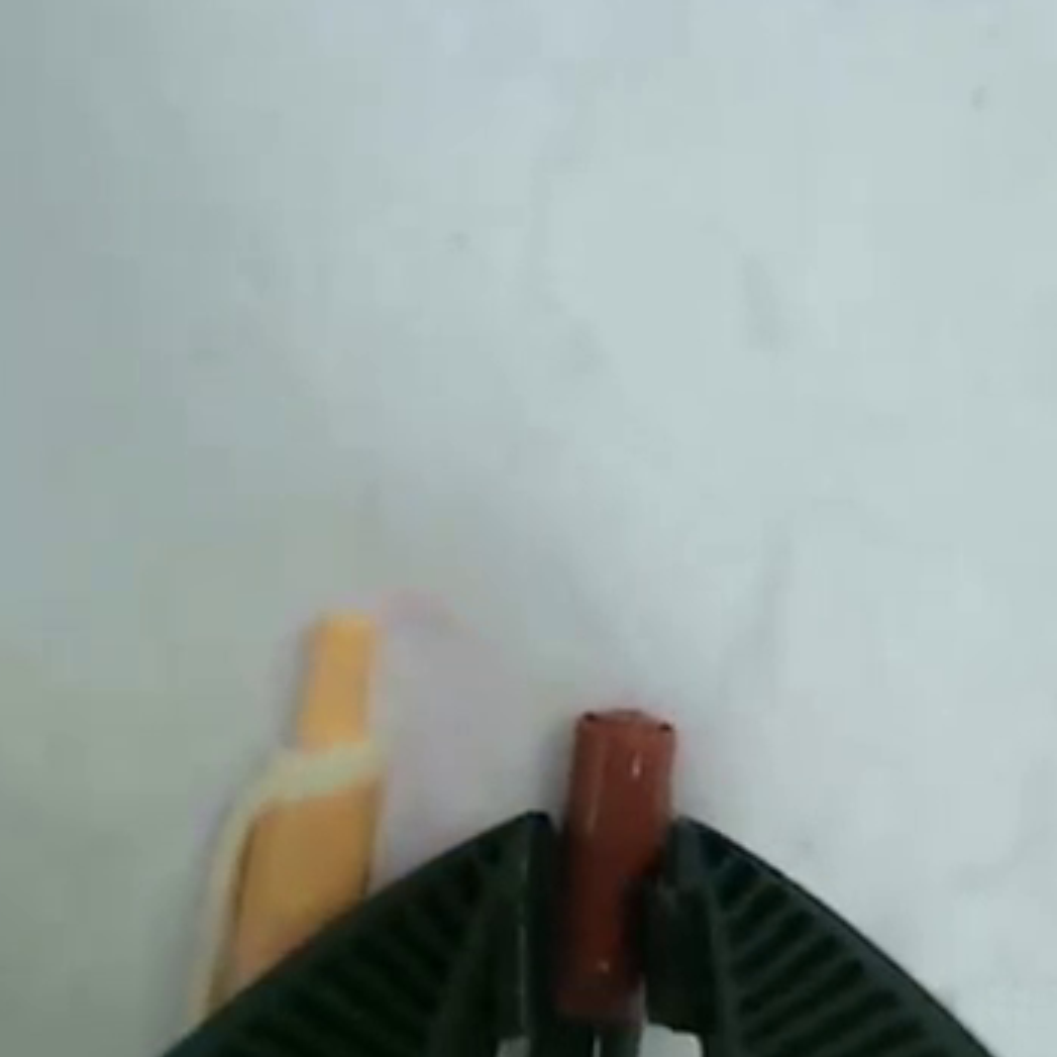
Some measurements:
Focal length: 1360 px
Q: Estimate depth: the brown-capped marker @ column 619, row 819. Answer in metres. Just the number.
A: 0.131
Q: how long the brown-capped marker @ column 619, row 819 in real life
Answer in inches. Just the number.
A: 1.2
